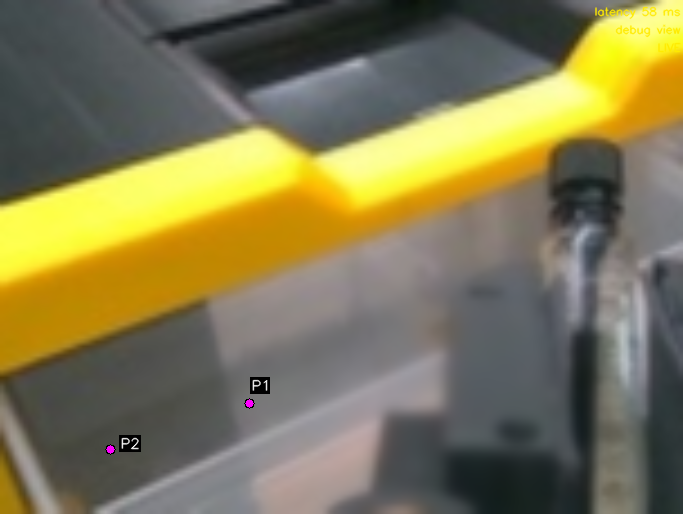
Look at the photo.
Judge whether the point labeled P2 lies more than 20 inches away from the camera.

No

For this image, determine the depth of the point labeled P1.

About 8.3 inches.

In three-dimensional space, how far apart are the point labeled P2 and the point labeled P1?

Close to 1.0 inches.

